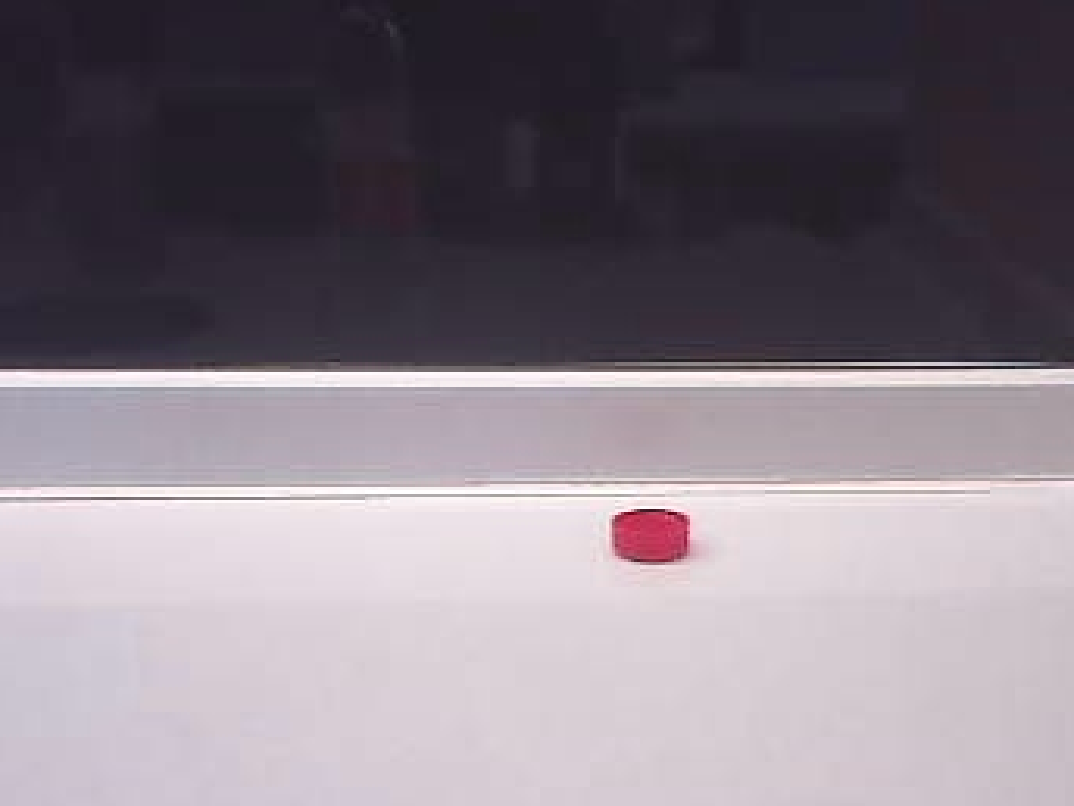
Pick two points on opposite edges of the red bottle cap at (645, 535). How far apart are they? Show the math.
Real size ≈ 3.4 cm
Endpoints: (610, 535), (691, 535)
Size in the image = 691 - 610 = 81 px
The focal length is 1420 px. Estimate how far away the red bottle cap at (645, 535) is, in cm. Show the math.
Depth = focal length · real size / size in the image = 1420 · 3.4 / 81 = 59.6 cm
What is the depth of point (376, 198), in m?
0.640
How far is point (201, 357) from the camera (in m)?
0.655
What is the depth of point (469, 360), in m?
0.668
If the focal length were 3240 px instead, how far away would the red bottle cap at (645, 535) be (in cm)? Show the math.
Depth = focal length · real size / size in the image = 3240 · 3.4 / 81 = 136.0 cm
